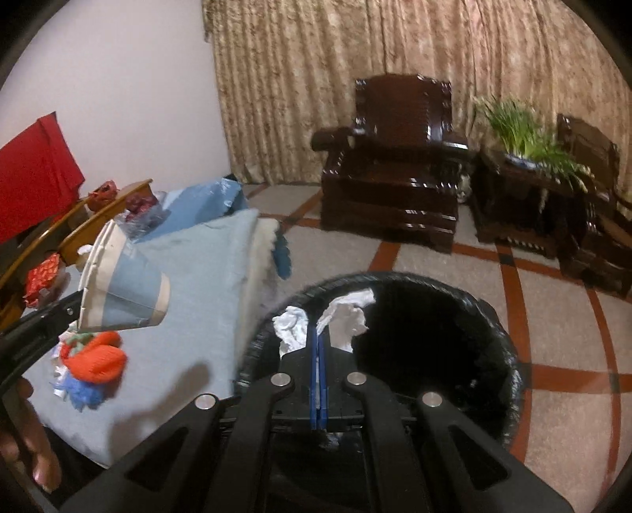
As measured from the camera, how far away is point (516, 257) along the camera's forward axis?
1084mm

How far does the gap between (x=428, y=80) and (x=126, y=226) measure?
6.283ft

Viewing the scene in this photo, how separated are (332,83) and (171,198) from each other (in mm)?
1601

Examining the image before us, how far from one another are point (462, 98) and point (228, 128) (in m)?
2.311

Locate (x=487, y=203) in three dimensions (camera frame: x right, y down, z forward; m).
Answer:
(1.013, -0.389, 1.141)

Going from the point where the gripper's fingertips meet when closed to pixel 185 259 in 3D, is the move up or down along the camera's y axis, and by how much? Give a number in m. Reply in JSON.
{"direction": "up", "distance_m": 0.060}

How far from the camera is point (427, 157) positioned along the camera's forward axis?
1413 mm

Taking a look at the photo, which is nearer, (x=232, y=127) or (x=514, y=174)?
(x=514, y=174)

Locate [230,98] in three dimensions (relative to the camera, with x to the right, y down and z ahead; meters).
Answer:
(-0.904, -1.812, 1.988)

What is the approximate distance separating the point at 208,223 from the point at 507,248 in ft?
5.192

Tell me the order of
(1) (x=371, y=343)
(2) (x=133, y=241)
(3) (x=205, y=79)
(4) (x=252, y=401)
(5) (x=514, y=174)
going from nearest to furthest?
(4) (x=252, y=401) → (1) (x=371, y=343) → (2) (x=133, y=241) → (5) (x=514, y=174) → (3) (x=205, y=79)

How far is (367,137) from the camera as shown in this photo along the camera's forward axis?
1521 mm

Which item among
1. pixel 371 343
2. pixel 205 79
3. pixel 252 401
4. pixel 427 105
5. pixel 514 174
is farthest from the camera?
pixel 205 79

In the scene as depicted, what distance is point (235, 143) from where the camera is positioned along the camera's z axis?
7.649ft

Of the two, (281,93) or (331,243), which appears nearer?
(331,243)

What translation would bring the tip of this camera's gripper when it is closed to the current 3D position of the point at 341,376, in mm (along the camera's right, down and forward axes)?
(9, 4, -43)

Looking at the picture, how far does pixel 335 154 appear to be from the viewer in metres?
1.293

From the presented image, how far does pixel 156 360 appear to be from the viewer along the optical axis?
303mm

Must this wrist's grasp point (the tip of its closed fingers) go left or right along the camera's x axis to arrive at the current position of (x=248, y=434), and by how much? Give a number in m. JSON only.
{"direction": "left", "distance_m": 0.020}

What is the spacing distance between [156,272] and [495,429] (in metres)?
0.371

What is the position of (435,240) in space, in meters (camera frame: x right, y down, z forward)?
(0.640, -0.155, 1.193)

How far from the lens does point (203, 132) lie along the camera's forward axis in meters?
2.048

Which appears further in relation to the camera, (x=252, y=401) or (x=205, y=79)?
(x=205, y=79)

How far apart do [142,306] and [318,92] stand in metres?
2.206

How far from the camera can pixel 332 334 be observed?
114 mm

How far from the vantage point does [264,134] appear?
6.977 ft

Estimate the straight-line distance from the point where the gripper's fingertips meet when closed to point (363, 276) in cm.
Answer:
24.2
